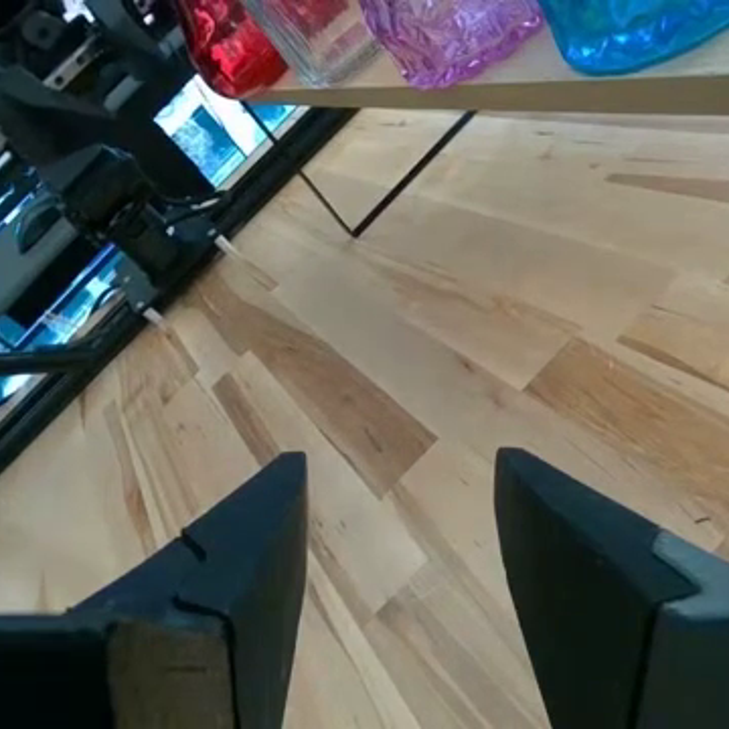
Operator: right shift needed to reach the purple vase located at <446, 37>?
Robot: Yes.
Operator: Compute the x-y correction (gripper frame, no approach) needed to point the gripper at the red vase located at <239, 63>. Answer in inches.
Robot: Left: 2.9 in, then up: 3.4 in.
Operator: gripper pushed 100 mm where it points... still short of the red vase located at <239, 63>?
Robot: Yes.
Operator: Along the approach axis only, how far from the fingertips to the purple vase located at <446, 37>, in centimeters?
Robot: Approximately 14.9 cm.
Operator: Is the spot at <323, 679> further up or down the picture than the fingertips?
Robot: Down.
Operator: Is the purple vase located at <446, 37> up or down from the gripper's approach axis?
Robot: Up.
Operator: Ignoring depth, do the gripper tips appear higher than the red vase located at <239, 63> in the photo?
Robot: No.
